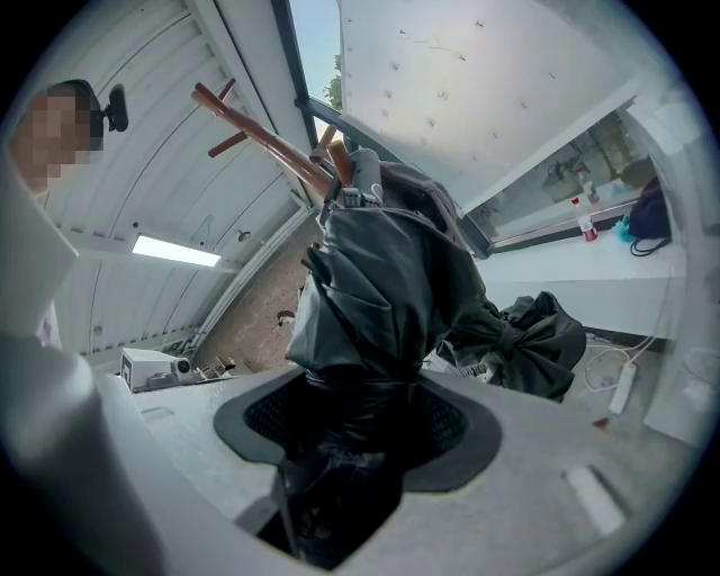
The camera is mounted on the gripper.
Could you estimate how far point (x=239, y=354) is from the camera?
114.3 in
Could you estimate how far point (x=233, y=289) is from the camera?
106.0 in
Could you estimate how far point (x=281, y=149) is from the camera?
8.3 in
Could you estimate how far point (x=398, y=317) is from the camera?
3.0 in
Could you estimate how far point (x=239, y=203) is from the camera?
74.1 in
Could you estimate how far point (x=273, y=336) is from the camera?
115.6 in
